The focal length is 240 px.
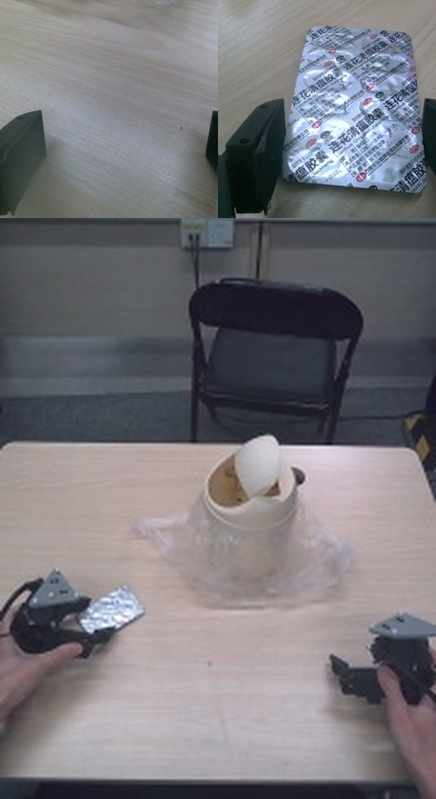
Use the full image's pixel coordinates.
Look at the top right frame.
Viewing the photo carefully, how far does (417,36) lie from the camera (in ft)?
0.47

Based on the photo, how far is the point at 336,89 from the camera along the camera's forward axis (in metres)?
0.10

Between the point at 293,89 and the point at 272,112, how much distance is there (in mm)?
41

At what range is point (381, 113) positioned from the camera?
0.09 metres

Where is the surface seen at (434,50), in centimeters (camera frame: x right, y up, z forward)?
(6.2, 3.4, 13.7)

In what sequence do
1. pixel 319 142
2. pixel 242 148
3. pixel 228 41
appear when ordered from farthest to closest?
pixel 228 41, pixel 319 142, pixel 242 148

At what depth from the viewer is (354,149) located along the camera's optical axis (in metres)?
0.09

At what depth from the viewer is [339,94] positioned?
0.318 ft

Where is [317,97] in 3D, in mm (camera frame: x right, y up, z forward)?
(-4, 5, 97)

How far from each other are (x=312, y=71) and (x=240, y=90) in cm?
4.4

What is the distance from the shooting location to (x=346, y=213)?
3.81 inches

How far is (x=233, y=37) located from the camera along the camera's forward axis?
5.64 inches

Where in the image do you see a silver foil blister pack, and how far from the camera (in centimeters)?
[356, 106], 9.4 centimeters

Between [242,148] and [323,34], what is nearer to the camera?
[242,148]

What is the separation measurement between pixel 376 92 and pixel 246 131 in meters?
0.05

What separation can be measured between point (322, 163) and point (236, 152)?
0.03 meters

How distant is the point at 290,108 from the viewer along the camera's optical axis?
96mm

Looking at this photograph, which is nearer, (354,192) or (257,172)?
(257,172)
